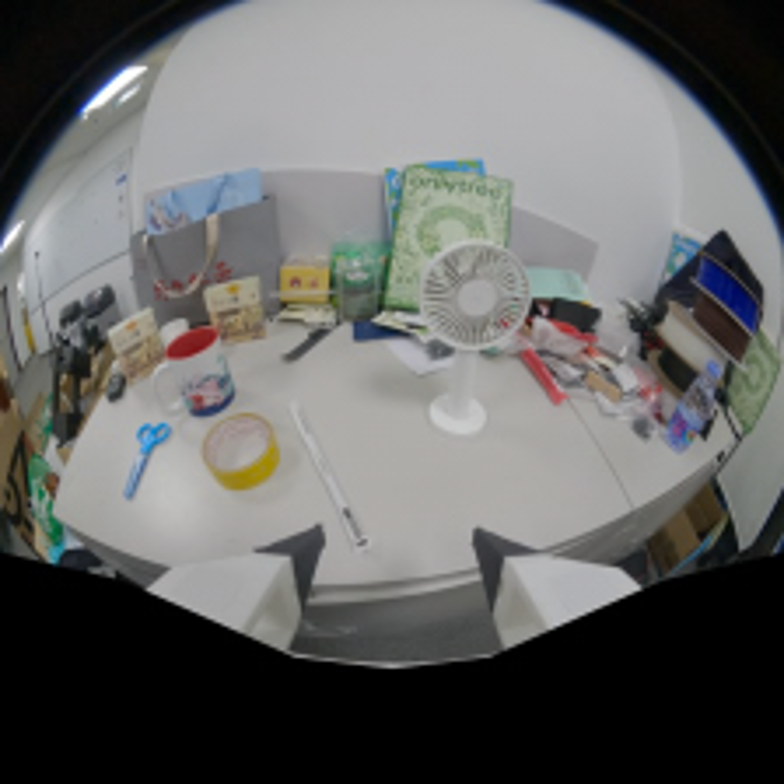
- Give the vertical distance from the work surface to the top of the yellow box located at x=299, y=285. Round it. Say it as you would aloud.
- ten centimetres
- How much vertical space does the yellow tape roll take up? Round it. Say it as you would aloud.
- three centimetres
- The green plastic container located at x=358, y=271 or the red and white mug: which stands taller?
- the green plastic container
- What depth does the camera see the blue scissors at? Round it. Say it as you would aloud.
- thirty centimetres
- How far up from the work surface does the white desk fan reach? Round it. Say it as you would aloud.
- twenty centimetres
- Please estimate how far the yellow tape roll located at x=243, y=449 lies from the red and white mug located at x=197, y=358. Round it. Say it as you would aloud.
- twelve centimetres
